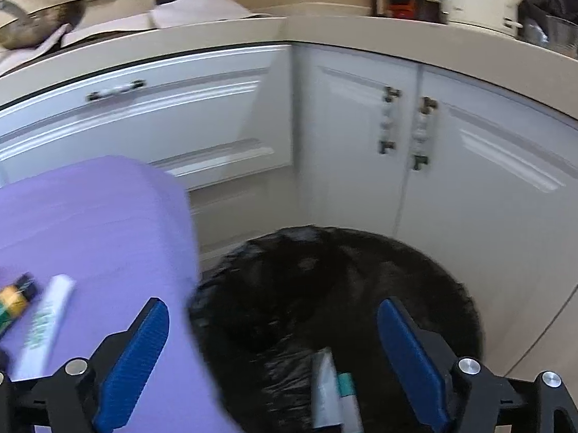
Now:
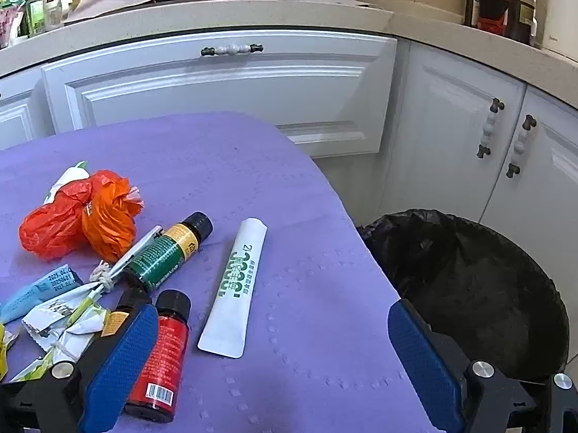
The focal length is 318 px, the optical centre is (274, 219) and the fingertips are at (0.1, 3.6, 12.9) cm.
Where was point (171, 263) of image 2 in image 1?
[2, 320]
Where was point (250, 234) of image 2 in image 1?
[54, 291]
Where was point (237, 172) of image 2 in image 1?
[79, 224]
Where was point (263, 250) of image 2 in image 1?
[67, 302]
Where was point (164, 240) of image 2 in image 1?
out of view
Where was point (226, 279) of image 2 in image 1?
[31, 333]
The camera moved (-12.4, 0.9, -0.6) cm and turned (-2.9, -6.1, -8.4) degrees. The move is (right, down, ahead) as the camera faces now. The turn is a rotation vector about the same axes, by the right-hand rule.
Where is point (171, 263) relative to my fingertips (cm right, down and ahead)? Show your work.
Same point in image 1: (2, 320)
Lens distortion: too large to triangulate
Depth ~ 18.7 cm
Right of the camera ~ -6.3 cm
Down from the camera ~ 2.7 cm
Offset = (right, down, depth) - fingertips = (-6.3, 2.7, 18.7) - (0.1, 3.6, 12.9) = (-6.4, -0.9, 5.8) cm
Between the fingers? no
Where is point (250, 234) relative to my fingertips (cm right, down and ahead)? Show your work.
Same point in image 1: (54, 291)
Lens distortion: too large to triangulate
Depth ~ 20.4 cm
Right of the camera = (x - centre x) * depth / focal length = (250 - 274) * 20.4 / 318 = -1.5 cm
Down from the camera = (y - centre y) * depth / focal length = (234 - 219) * 20.4 / 318 = 1.0 cm
Offset = (right, down, depth) - fingertips = (-1.5, 1.0, 20.4) - (0.1, 3.6, 12.9) = (-1.6, -2.6, 7.5) cm
Between the fingers? no
